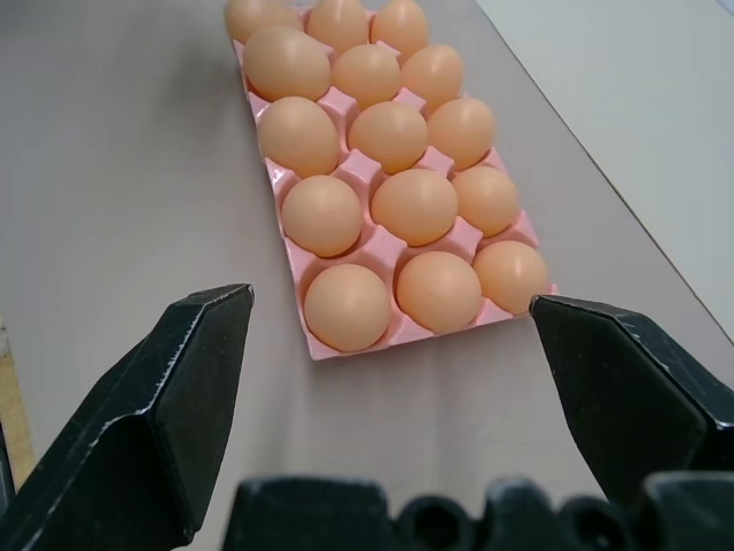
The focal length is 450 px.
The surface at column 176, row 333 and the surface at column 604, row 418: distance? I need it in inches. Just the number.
2.8
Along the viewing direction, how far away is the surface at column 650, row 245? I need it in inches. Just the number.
12.3
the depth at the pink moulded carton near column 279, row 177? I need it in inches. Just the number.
8.6
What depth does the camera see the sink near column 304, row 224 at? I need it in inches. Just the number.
Can't see any sink
